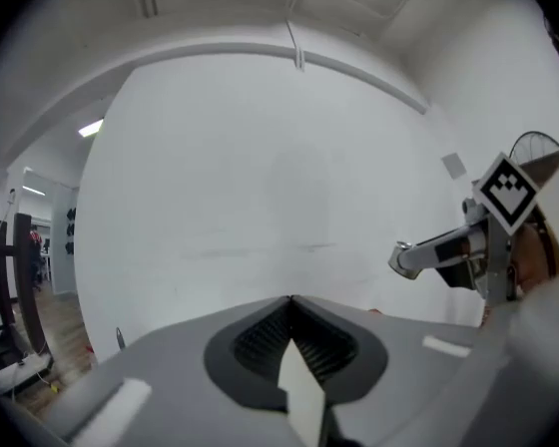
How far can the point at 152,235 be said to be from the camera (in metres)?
0.404

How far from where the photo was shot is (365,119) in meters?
0.655

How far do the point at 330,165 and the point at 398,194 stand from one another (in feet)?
1.290

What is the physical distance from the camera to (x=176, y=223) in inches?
16.75

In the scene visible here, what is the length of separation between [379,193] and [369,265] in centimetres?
32.2

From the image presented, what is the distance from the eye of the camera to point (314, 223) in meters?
0.506

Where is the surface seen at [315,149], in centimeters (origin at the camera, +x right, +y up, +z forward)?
(14.4, 29.7, 55.4)

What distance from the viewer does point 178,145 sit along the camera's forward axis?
0.459 meters

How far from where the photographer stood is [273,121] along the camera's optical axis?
54.0 centimetres

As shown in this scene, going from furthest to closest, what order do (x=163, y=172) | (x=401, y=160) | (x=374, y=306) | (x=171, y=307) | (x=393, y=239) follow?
(x=401, y=160), (x=393, y=239), (x=374, y=306), (x=163, y=172), (x=171, y=307)

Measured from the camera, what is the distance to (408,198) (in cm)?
62.7

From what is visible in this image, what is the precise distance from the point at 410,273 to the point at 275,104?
0.736 metres

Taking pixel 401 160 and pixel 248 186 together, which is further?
pixel 401 160

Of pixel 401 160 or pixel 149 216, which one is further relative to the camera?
pixel 401 160

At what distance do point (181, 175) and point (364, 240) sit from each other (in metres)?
0.708

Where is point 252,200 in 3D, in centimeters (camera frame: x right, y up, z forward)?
(-8.9, 7.6, 48.0)

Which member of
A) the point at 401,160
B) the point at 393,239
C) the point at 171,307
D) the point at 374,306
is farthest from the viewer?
the point at 401,160

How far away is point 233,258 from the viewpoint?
442 millimetres

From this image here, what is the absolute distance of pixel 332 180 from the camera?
0.546 metres

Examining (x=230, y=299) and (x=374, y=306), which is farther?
(x=374, y=306)

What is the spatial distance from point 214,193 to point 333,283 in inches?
19.92

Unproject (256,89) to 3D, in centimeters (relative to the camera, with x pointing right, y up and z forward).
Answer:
(-11.0, 61.6, 55.3)

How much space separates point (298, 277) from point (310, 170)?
0.385 m
